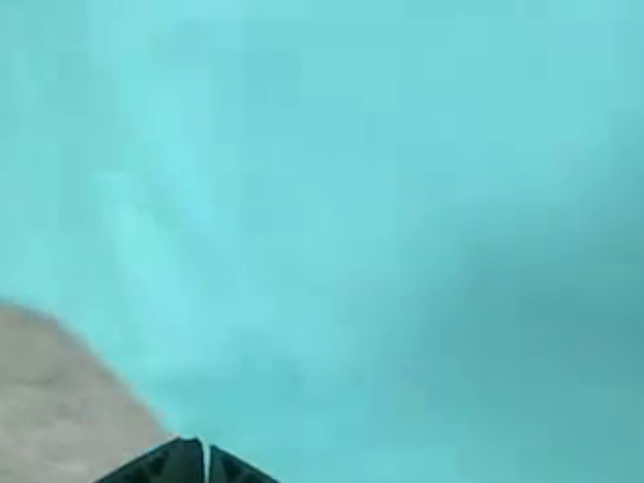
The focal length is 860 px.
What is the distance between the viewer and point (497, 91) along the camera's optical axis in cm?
19.1

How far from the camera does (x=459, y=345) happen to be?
0.680ft

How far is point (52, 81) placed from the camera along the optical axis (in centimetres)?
18.3

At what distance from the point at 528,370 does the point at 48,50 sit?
13.1cm

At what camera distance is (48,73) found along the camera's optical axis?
7.20 inches

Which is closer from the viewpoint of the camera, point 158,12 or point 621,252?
point 158,12

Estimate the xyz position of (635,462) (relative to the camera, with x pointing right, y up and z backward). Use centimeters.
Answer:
(7.9, -5.6, -21.9)

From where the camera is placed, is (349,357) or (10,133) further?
(349,357)

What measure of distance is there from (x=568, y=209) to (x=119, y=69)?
0.10 metres

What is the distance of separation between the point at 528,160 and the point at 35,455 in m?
0.14

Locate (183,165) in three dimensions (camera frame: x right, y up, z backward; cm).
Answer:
(-3.0, 1.7, -19.0)

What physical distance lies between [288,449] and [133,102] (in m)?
0.09

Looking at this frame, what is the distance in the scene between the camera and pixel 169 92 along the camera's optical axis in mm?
186

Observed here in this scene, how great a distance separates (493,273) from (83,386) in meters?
0.10

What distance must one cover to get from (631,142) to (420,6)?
0.181 ft

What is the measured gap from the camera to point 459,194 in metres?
0.20

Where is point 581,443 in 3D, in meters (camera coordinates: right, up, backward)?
(0.065, -0.051, -0.217)

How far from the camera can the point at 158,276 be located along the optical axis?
196mm

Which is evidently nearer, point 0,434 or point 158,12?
point 158,12

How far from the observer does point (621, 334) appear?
0.21 meters

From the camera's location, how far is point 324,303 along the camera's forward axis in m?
0.20
